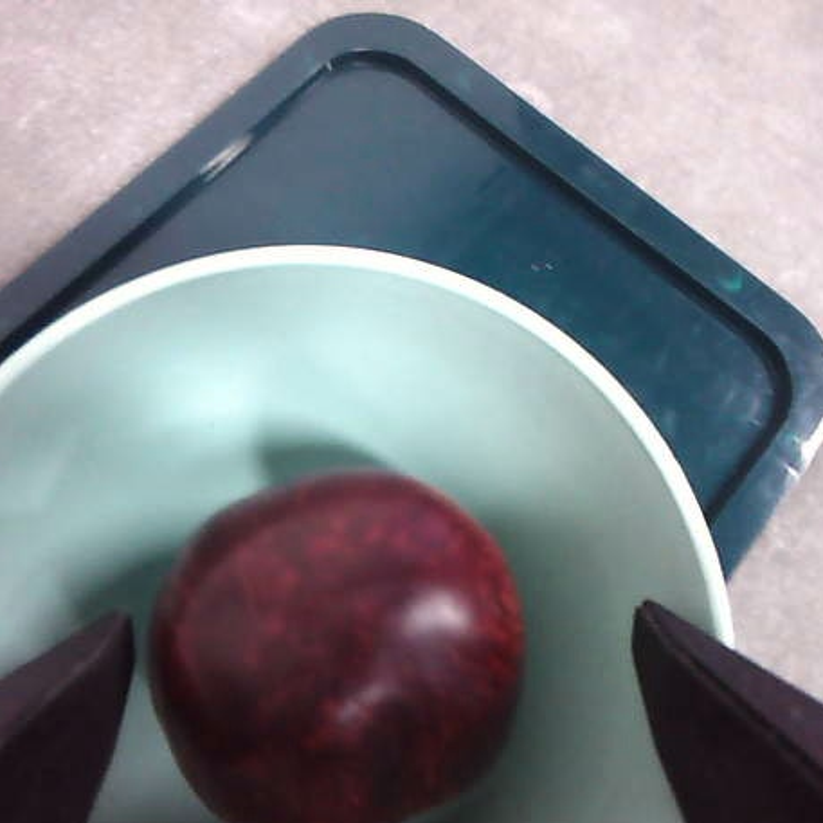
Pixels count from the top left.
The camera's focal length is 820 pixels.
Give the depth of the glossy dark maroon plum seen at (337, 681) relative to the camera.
about 10.8 cm
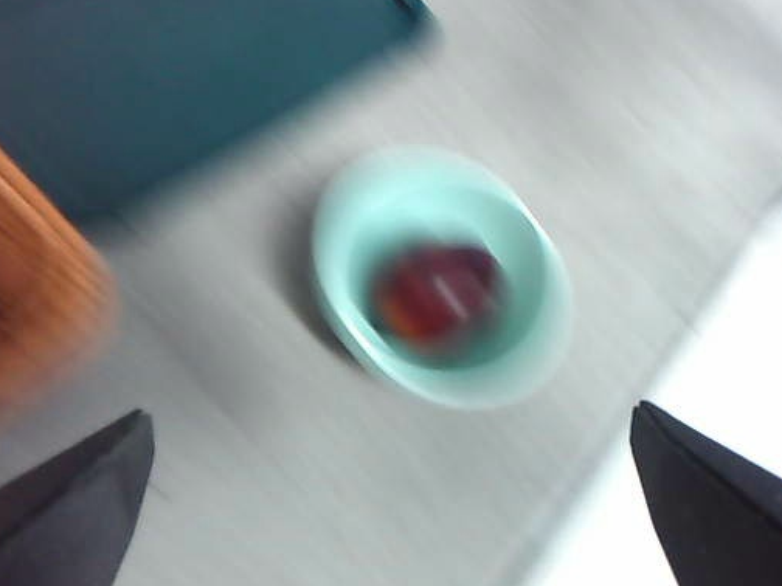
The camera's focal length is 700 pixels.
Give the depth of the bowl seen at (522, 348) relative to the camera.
about 34.6 cm
